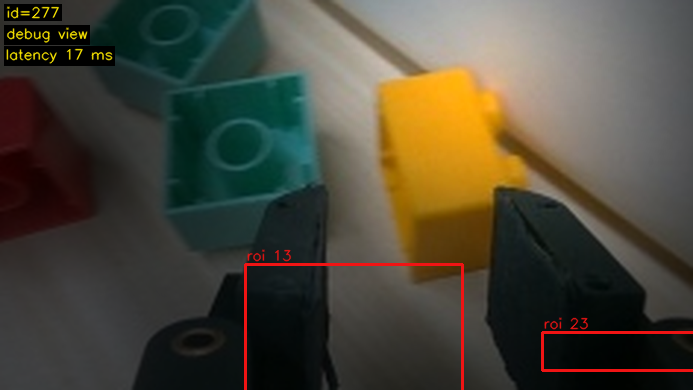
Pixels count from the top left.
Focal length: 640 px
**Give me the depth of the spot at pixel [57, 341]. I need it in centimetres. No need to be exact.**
14 centimetres

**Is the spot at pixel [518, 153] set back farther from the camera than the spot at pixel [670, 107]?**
yes

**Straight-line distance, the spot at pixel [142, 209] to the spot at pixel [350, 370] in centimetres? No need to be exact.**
6 centimetres

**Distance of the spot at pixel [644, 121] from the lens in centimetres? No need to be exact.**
11 centimetres

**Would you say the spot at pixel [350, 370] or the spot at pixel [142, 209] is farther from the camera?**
the spot at pixel [142, 209]

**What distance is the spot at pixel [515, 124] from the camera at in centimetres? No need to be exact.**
14 centimetres

